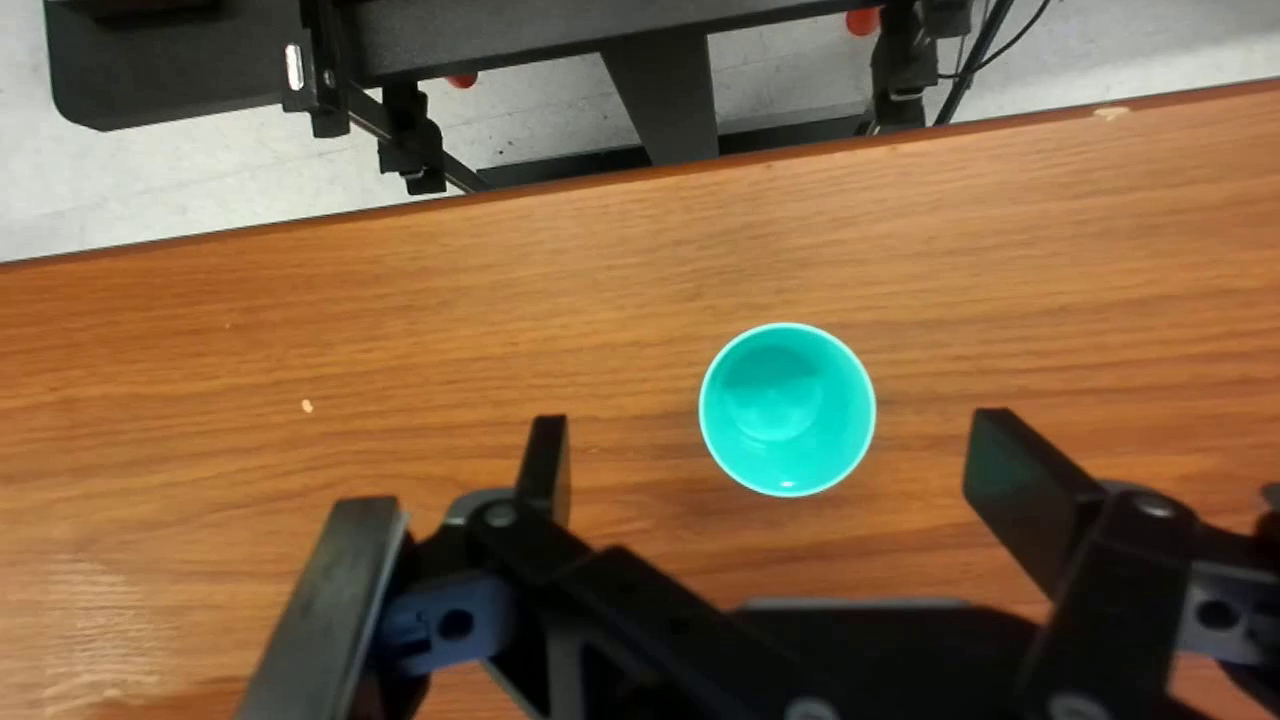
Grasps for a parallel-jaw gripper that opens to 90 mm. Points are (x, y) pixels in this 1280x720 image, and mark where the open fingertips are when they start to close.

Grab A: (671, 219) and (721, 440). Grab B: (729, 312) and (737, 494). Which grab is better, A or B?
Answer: B

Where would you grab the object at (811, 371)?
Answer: [[682, 448], [886, 354]]

